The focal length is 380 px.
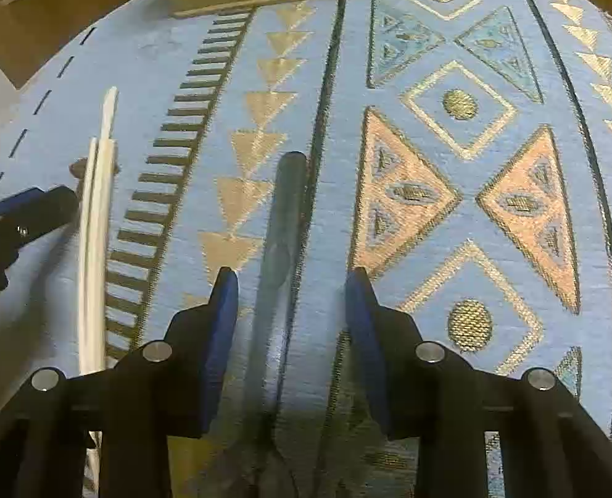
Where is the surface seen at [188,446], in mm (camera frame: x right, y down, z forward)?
(-42, 75, 124)

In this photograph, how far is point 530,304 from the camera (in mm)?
122

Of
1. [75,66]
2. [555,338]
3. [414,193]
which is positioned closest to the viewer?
[555,338]

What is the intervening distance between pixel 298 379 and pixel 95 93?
227mm

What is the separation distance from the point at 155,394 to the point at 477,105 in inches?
6.78

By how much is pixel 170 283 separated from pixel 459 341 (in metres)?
0.115

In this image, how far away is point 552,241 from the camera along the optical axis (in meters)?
0.128

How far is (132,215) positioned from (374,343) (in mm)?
133

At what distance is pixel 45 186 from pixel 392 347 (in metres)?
0.216

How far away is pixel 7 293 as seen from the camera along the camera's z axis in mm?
167

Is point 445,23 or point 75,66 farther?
point 75,66

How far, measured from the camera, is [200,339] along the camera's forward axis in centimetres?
8.8

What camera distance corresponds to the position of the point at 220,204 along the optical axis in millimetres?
163

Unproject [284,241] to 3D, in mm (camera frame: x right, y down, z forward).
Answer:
(-8, -3, 150)

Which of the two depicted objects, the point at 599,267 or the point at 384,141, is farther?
the point at 384,141

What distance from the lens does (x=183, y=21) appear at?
0.234m

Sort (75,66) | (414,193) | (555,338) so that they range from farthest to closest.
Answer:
(75,66), (414,193), (555,338)

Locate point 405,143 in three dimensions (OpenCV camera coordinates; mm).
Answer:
(44, -45, 158)

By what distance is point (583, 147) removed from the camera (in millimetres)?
139

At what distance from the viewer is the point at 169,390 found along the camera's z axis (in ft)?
0.245

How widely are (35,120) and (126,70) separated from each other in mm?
88

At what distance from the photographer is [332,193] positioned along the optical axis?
15.5 cm

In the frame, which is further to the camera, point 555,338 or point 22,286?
point 22,286
